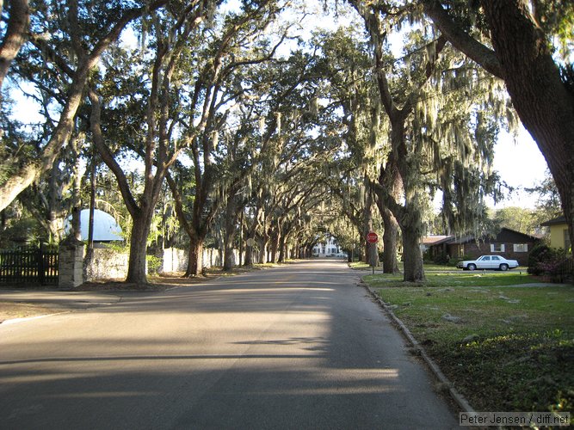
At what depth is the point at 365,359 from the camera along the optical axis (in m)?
7.15

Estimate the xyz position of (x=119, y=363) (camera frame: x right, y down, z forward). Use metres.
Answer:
(-2.47, 2.19, 6.83)

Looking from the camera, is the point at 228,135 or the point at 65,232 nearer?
the point at 228,135

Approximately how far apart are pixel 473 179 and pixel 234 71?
42.5 feet

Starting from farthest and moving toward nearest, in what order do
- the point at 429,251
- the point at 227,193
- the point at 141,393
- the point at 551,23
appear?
the point at 429,251 → the point at 227,193 → the point at 551,23 → the point at 141,393

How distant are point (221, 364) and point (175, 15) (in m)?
15.5

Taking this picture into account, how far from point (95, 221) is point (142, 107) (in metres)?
33.9

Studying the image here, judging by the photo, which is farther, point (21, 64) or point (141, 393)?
point (21, 64)

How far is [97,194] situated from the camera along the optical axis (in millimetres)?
37969

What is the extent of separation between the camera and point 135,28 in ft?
60.4

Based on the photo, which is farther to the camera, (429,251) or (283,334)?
(429,251)

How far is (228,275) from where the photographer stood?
105 ft

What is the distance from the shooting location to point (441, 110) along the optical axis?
61.8ft

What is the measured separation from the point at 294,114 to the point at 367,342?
59.5 ft

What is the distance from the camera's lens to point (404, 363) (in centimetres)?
703

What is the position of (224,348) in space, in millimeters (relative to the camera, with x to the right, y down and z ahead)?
(-1049, 2235, 7746)

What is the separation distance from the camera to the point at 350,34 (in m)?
21.0

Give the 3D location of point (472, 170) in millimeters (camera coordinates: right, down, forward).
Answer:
(8472, -2029, 21234)

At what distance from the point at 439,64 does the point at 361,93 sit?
156 inches

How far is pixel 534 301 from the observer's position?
13180mm

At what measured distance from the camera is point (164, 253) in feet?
106

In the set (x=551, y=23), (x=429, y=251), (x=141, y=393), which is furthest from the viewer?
(x=429, y=251)

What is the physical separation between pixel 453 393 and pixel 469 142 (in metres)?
15.7
